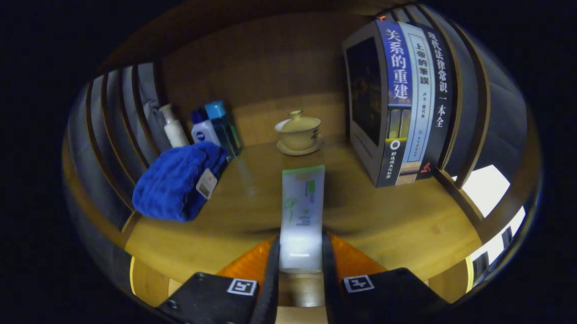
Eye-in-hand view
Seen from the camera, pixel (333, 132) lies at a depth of thirty-eight centimetres.
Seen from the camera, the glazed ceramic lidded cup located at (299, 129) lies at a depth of twenty-eight centimetres.
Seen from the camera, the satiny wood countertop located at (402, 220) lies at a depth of fifteen centimetres.
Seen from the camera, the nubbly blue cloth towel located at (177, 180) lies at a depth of twenty-one centimetres.
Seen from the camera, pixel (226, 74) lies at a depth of thirty centimetres.
